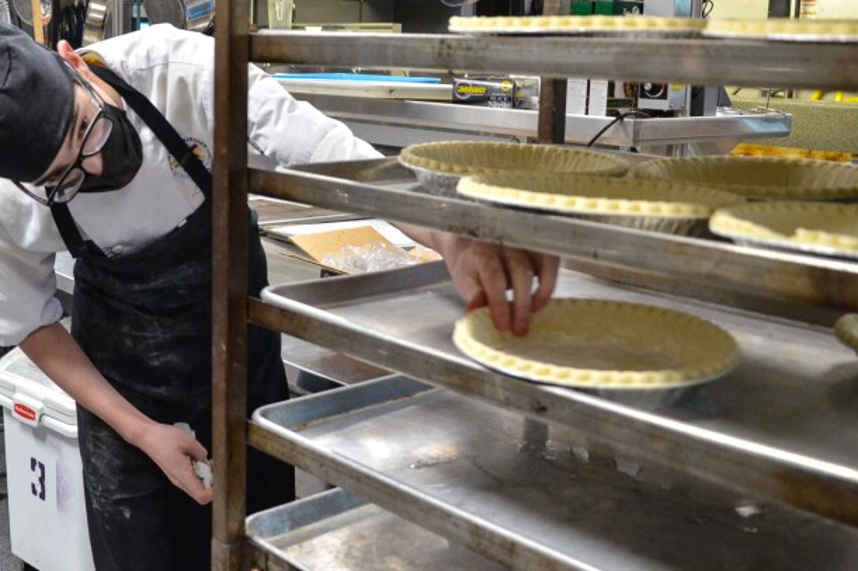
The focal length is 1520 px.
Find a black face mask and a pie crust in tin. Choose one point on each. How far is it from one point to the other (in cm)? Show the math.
Black face mask: pixel (117, 156), depth ≈ 190.6 cm
Pie crust in tin: pixel (603, 347), depth ≈ 157.7 cm
Difference across the image ≈ 56.8 cm
Depth difference = 190.6 - 157.7 = 32.9 cm
Straight-line distance = √(difference across the image² + depth difference²) = √(56.8² + 32.9²) = 65.6 cm
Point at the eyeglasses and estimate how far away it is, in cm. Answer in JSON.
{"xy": [87, 149], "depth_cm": 186.9}
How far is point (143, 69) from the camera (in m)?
2.073
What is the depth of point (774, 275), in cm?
127.8
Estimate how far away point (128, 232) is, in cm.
208.6
